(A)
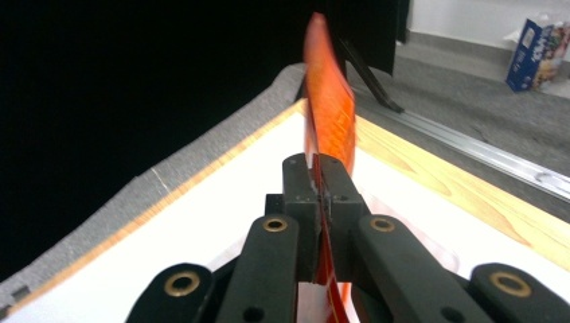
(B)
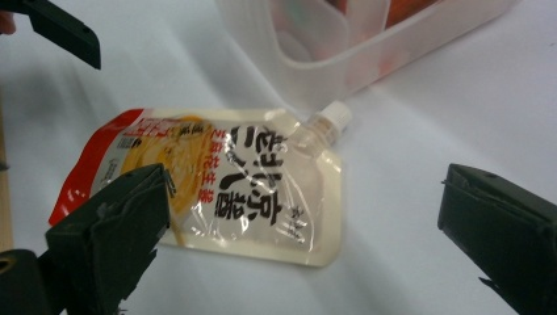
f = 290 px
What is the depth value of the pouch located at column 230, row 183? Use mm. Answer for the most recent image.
161
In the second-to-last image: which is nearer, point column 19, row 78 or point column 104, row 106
point column 19, row 78
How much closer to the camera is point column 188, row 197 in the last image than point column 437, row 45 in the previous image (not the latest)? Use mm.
1373
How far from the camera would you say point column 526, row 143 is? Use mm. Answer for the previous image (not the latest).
1080
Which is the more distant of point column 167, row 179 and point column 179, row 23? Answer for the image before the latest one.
point column 167, row 179
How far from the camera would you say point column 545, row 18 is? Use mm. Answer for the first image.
1091
